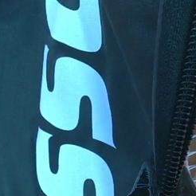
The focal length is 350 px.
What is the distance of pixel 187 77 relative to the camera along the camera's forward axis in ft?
0.28

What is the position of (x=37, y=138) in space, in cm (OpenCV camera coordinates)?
(-3.9, 2.7, 24.2)

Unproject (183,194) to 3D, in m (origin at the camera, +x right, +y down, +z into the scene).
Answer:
(0.026, 0.030, 0.101)

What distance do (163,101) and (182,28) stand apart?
0.071 feet

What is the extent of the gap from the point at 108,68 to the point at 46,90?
43 millimetres

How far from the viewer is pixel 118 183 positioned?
0.23 m

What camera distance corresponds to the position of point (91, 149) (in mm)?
235

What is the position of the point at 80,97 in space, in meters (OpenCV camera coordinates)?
(-0.010, 0.000, 0.235)

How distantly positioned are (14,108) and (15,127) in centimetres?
1.3

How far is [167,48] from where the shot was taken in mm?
92

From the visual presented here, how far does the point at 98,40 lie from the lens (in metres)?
0.23

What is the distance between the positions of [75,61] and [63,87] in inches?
0.75

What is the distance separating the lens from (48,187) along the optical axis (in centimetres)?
24.0

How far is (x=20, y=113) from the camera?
0.794ft

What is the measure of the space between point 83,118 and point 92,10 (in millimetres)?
70

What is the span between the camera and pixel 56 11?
0.24m

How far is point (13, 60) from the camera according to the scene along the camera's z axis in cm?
24.1
